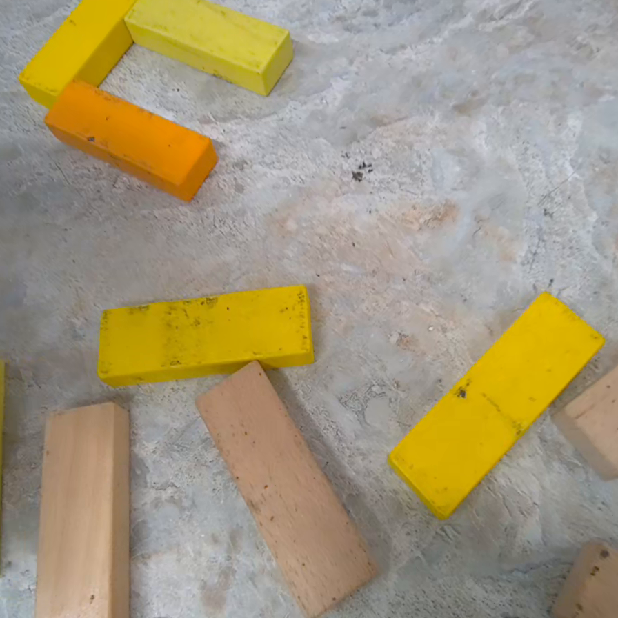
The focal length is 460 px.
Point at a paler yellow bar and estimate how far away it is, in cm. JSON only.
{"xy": [181, 339], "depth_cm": 19.8}
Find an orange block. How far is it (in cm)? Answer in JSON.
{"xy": [167, 154], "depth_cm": 22.6}
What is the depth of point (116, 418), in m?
0.191
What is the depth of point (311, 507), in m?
0.172
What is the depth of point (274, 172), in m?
0.237
